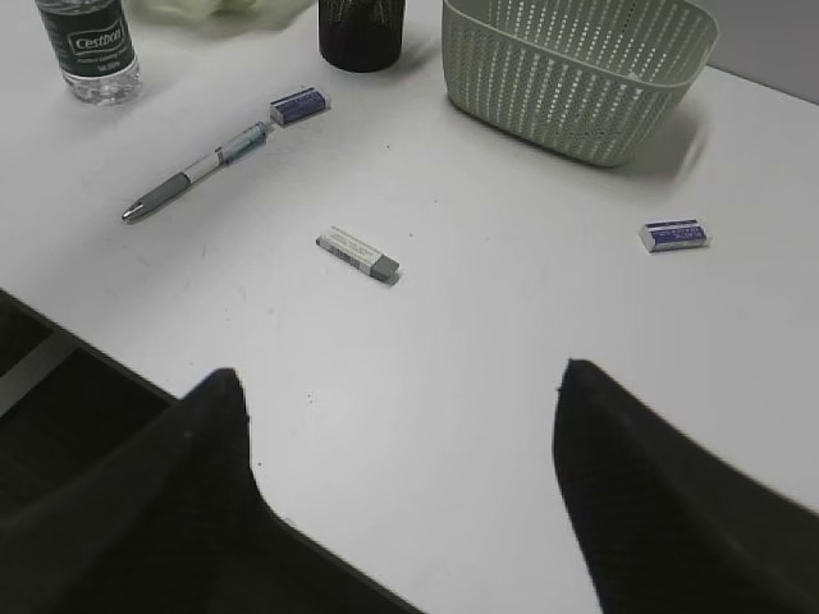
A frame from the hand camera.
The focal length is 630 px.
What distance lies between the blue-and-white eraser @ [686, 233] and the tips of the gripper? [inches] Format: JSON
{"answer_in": 16}
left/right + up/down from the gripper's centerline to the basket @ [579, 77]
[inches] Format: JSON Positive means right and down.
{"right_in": 5, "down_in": -1}
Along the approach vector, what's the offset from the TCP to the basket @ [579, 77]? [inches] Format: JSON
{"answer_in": 15}
